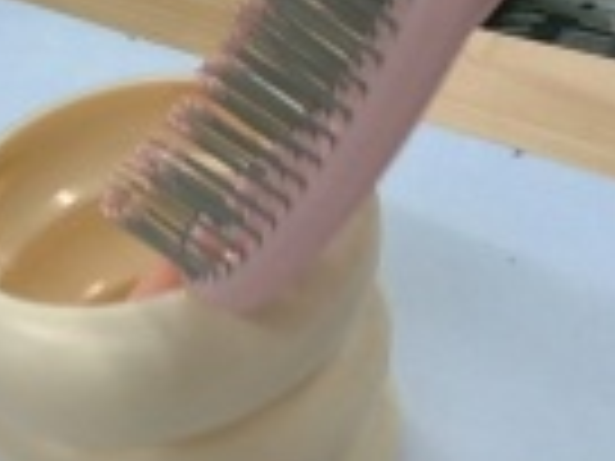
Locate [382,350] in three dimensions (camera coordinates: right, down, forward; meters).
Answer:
(0.016, 0.027, 0.224)

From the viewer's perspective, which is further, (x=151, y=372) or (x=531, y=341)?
(x=531, y=341)

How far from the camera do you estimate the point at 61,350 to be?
7.01 inches

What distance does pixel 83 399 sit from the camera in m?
0.18

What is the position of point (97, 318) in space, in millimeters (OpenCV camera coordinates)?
(-39, 16, 177)

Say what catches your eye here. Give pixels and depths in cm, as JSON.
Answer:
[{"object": "cream cup", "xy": [165, 386], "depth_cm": 18.0}]

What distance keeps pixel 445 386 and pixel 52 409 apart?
13.2 centimetres

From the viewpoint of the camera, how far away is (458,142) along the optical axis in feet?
1.21

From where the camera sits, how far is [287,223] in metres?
0.14

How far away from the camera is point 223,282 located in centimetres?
15.3

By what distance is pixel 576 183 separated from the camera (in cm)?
34.5

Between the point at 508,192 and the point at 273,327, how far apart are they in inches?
7.12

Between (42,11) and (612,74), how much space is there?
0.907 ft

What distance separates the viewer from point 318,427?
8.24 inches

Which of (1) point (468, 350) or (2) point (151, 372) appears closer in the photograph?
(2) point (151, 372)

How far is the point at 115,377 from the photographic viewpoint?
177 mm

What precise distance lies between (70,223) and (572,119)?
9.11 inches
